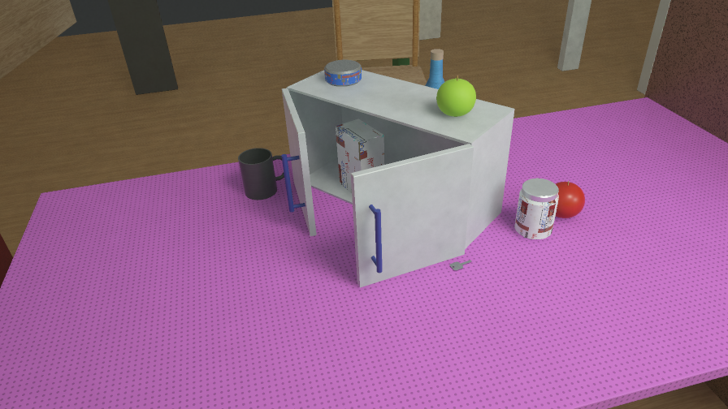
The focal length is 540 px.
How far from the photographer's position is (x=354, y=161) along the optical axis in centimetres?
124.5

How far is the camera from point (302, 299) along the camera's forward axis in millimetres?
1032

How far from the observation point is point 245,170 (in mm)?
1278

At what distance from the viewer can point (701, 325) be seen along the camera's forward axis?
943 millimetres

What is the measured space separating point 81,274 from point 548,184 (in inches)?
38.65

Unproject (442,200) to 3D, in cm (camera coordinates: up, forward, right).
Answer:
(0.8, 101.3, 14.7)

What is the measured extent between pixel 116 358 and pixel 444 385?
560 millimetres

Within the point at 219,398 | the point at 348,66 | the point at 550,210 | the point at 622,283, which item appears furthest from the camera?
the point at 348,66

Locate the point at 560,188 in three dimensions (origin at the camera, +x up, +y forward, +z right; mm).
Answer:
(34, 1177, 427)

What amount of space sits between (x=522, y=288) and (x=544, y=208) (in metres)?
0.177

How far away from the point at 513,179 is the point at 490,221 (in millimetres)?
201

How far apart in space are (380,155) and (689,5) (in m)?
1.003

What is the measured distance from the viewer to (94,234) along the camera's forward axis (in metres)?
1.231

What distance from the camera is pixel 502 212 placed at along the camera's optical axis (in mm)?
1239

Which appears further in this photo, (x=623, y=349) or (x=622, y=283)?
(x=622, y=283)

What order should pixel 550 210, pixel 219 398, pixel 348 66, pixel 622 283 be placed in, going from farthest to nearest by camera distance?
pixel 348 66
pixel 550 210
pixel 622 283
pixel 219 398

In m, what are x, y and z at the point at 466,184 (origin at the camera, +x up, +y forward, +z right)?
(0.037, 1.017, 0.193)

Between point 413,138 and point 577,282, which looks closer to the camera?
point 577,282

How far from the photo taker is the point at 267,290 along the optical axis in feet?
3.469

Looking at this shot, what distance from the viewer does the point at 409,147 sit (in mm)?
1322

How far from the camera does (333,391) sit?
2.821 ft

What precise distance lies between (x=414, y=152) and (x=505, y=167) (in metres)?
0.243
